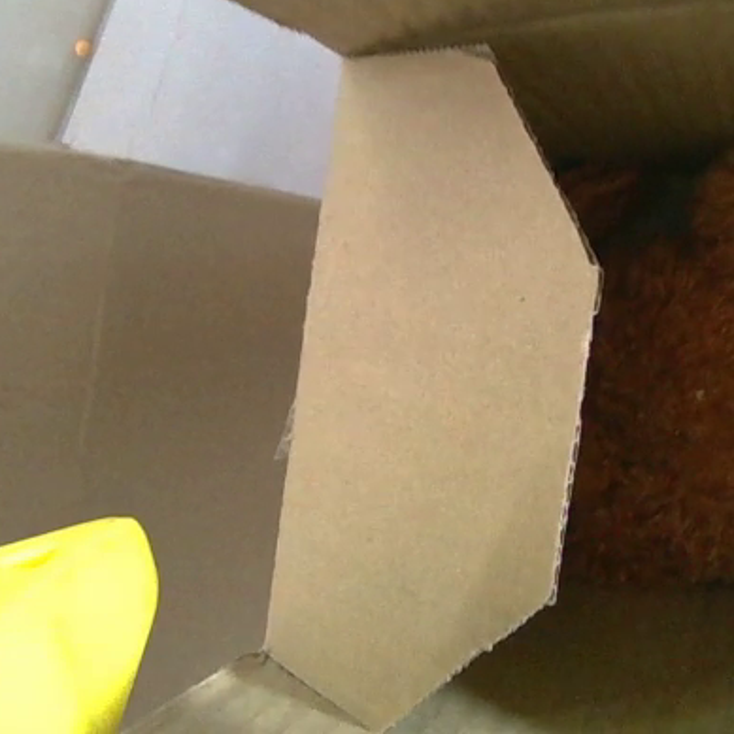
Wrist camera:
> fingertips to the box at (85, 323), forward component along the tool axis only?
140 millimeters
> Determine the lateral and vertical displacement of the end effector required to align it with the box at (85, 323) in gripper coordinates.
left: 128 millimeters and down: 45 millimeters
